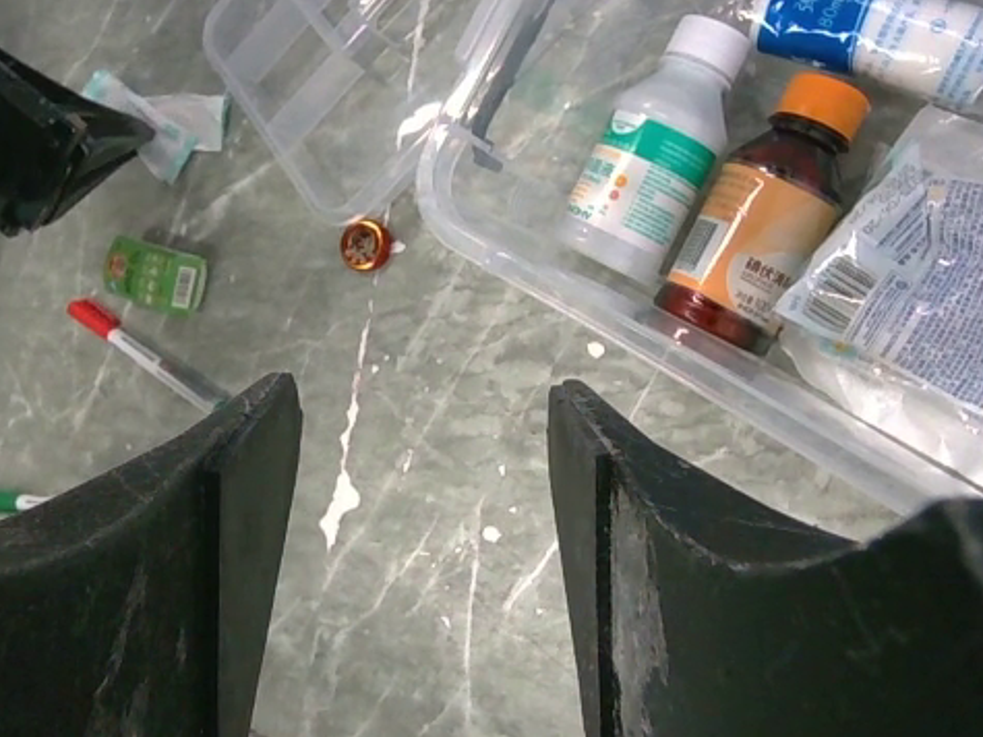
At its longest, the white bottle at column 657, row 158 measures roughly 10 cm.
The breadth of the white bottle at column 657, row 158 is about 4 cm.
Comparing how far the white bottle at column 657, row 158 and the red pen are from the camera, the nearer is the white bottle.
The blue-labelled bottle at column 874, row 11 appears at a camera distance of 28 cm.
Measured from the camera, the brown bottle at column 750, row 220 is 28 cm away.
